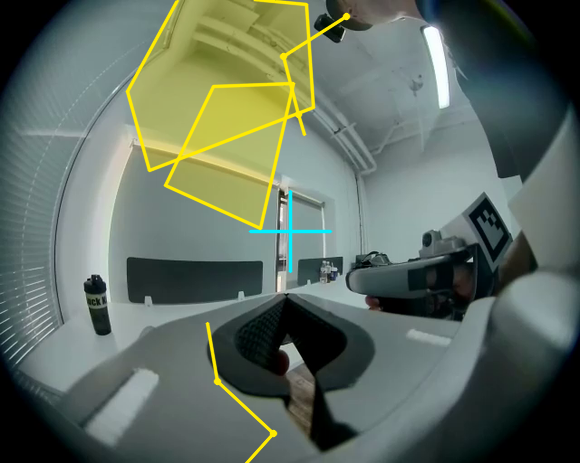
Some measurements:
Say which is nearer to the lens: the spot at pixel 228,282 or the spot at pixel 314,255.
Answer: The spot at pixel 228,282
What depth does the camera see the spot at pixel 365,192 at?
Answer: Approx. 2.9 m
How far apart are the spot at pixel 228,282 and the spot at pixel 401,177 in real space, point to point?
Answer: Approx. 3.5 m
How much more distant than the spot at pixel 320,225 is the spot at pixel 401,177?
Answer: Approx. 0.4 m
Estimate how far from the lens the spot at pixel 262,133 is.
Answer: Approx. 1.1 m
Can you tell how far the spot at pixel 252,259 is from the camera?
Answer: Approx. 1.1 m
